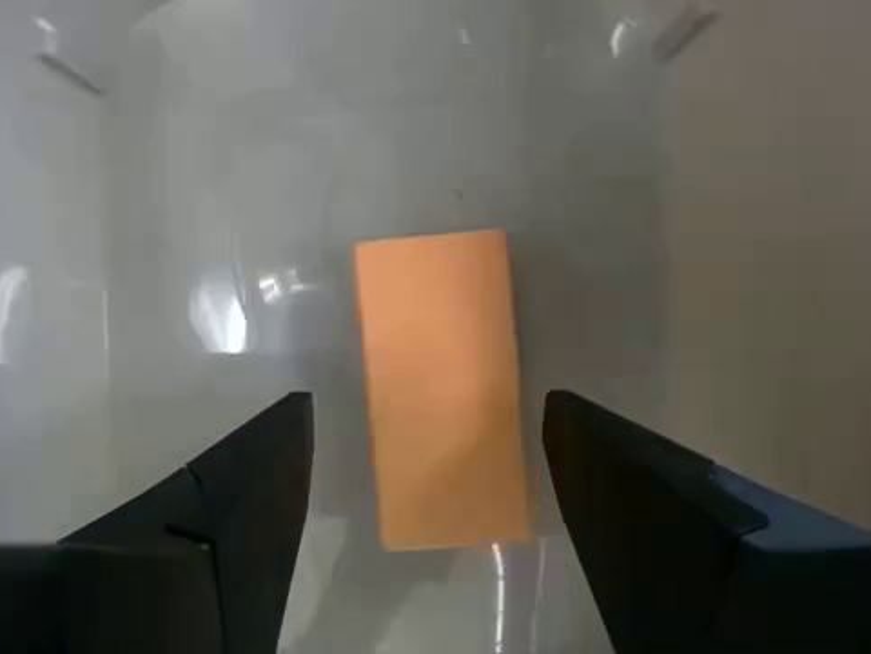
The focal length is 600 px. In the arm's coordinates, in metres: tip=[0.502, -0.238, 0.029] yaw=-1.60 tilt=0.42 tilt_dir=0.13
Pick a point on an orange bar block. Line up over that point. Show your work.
Orange bar block: pixel (436, 386)
Where the gripper would land: (443, 422)
Error right in the picture: about -0.001 m
Error up in the picture: about 0.007 m
Picture right, in the arm's axes = (cos(yaw), sin(yaw)) = (cos(-1.60), sin(-1.60)) = (-0.029, -1.000)
Picture up, in the arm's axes = (-sin(yaw), cos(yaw)) = (1.000, -0.029)
Move = error right * picture right + error up * picture up = -0.001 * (-0.029, -1.000) + 0.007 * (1.000, -0.029) = (0.007, 0.001) m
Goal = tip + move = (0.502, -0.238) + (0.007, 0.001) = (0.509, -0.237) m
Length of the move = sqrt(0.007^2 + 0.001^2) = 0.007 m
Lined up before the move (within 0.02 m)? 0.007 < 0.02, so yes
